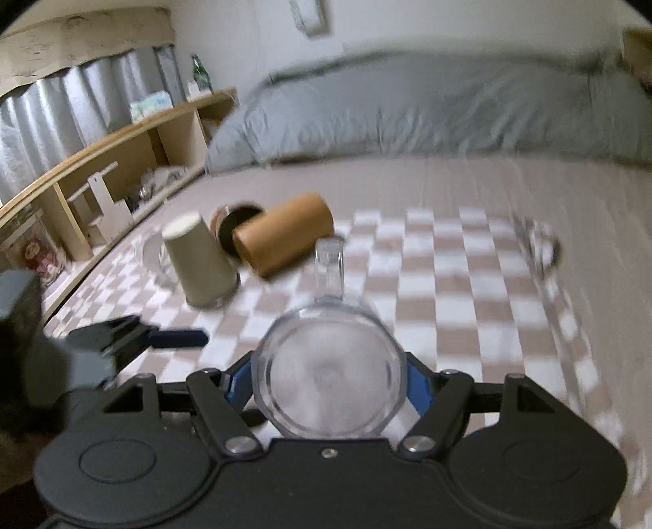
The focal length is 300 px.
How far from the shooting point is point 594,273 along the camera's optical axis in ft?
1.158

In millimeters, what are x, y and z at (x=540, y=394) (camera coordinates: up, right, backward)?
(-33, 61, -70)

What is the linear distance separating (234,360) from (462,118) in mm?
928

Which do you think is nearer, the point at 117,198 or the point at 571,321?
the point at 571,321

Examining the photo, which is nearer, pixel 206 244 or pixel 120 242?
pixel 206 244

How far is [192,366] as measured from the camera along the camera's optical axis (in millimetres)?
284

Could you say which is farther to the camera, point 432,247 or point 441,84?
point 441,84

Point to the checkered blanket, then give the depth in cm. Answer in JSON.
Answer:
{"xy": [448, 285], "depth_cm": 30.2}

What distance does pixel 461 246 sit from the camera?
0.345 m

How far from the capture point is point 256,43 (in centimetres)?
102.7

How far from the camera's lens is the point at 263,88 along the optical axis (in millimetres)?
1054

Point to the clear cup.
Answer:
(329, 366)

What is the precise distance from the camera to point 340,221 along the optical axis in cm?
44.6

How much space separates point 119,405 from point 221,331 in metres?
0.257

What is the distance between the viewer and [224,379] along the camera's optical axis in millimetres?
100

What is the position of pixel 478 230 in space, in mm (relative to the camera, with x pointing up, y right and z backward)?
(69, 189, -362)

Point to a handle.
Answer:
[329,265]

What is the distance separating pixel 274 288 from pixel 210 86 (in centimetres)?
137.7

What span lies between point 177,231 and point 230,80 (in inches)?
51.37

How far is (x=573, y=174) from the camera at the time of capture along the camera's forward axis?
0.609 meters
